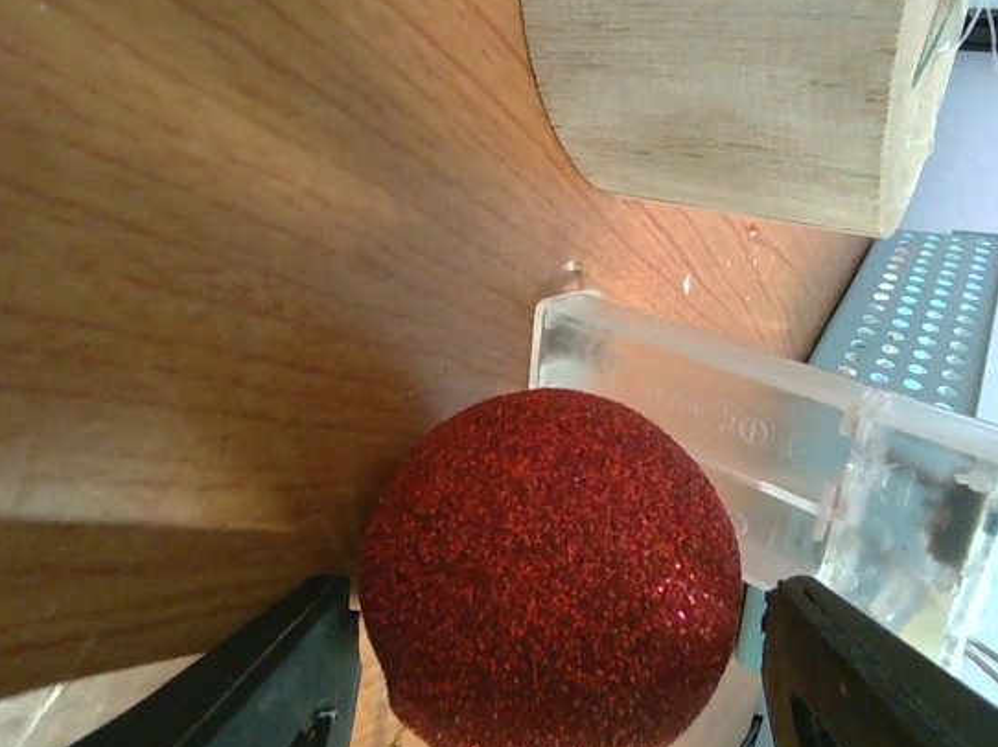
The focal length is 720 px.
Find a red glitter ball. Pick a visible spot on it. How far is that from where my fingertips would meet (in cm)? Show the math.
Where the fingertips would meet: pixel (560, 624), depth ≈ 9.5 cm
Red glitter ball: pixel (549, 562), depth ≈ 8.1 cm
Forward = object depth - fingertip depth = 8.1 - 9.5 = -1.4 cm
Right of the fingertips ≈ -0.1 cm
Down from the fingertips ≈ -1.2 cm
Distance = √(forward² + right² + down²) = √((-1.4)² + (-0.1)² + (-1.2)²) = 1.8 cm
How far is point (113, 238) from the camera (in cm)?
6.0
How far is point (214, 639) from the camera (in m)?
0.081
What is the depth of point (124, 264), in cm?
6.2
